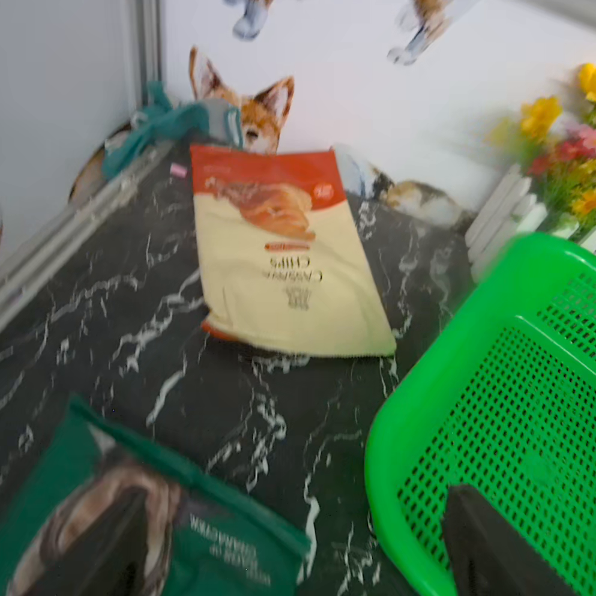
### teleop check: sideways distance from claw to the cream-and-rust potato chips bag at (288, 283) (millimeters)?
Estimate: 14 mm left.

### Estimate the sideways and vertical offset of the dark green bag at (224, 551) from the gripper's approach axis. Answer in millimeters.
Go 50 mm left and 177 mm down.

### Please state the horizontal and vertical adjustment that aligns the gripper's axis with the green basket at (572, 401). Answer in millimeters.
It's 283 mm right and 208 mm down.

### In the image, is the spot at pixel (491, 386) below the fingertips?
No.

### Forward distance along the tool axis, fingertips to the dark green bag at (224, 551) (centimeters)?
Roughly 9.6 cm ahead of the tips.

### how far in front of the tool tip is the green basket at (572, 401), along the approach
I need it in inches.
10.2 in along the approach axis.

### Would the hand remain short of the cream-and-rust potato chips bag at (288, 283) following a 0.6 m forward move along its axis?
No.

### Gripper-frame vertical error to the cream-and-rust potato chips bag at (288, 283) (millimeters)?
You'd move 104 mm down.

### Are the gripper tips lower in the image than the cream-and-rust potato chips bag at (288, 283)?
Yes.

